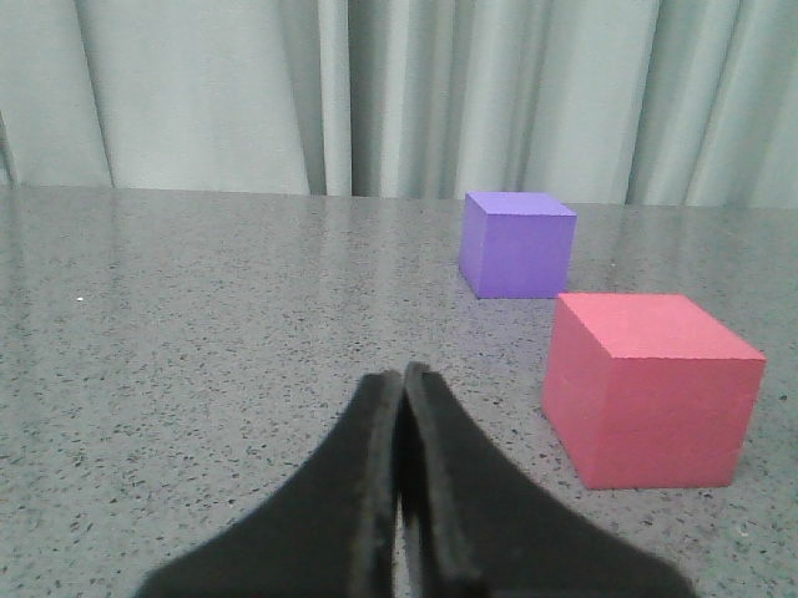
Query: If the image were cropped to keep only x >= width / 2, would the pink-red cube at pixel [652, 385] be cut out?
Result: no
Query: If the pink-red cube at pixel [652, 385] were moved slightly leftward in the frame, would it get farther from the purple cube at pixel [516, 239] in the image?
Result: no
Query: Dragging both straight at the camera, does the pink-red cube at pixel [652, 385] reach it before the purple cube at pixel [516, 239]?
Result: yes
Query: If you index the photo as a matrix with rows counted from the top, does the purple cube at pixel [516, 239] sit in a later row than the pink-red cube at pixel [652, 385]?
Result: no
